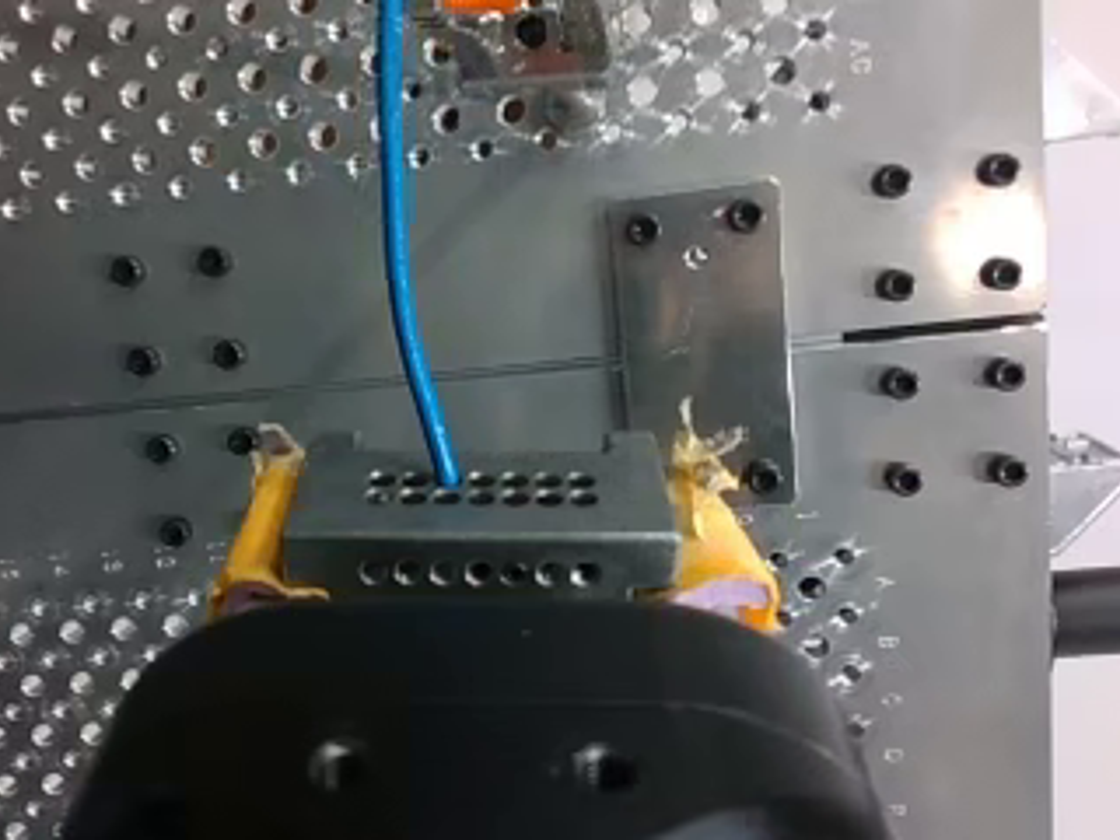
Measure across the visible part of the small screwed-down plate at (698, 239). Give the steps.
Real size ≈ 5.0 cm
Edge pixels: (622, 353), (786, 341)
Size in pixels = √((786 - 622)² + (353 - 341)²) = 164 px
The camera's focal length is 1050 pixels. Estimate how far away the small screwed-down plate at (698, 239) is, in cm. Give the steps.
Distance from the camera = focal length × real size / size in pixels = 1050 × 5.0 / 164 = 32.0 cm
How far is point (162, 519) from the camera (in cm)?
37.0
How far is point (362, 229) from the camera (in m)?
0.338
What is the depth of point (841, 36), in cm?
30.6
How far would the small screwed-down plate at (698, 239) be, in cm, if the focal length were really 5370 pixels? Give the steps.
Distance from the camera = focal length × real size / size in pixels = 5370 × 5.0 / 164 = 163.7 cm
